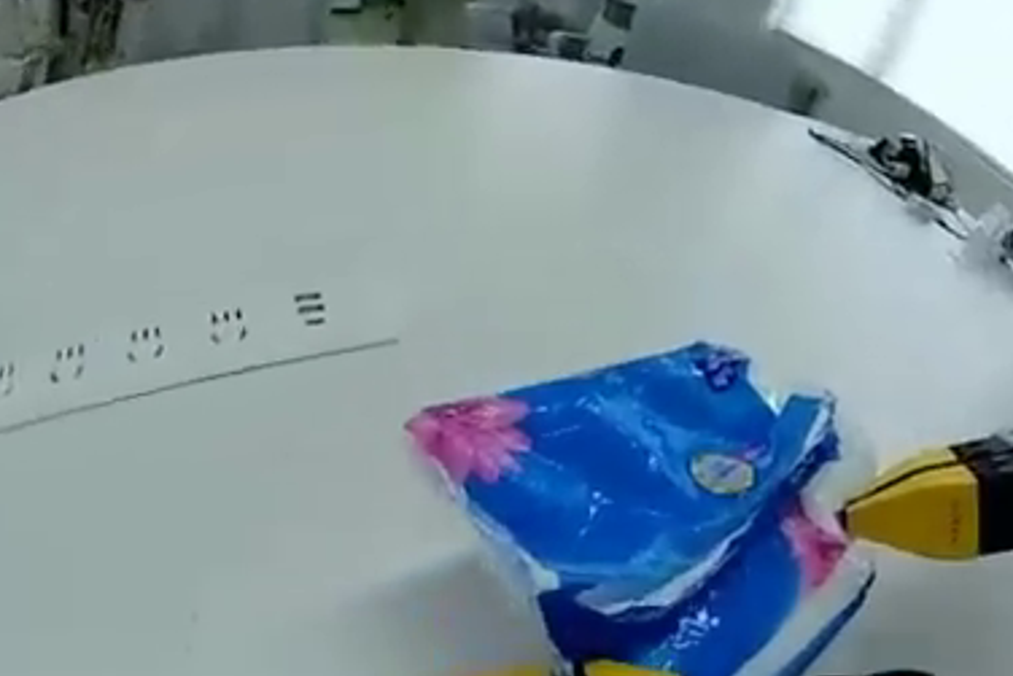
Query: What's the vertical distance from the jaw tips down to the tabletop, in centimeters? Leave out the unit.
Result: 5.3
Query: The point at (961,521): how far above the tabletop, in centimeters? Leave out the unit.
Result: 8.4
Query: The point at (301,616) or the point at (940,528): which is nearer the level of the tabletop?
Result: point at (301,616)
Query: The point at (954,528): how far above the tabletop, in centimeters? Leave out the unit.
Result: 8.0
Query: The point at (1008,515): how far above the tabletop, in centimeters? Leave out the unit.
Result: 9.5
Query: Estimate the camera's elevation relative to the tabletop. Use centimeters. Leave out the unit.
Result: 17.4
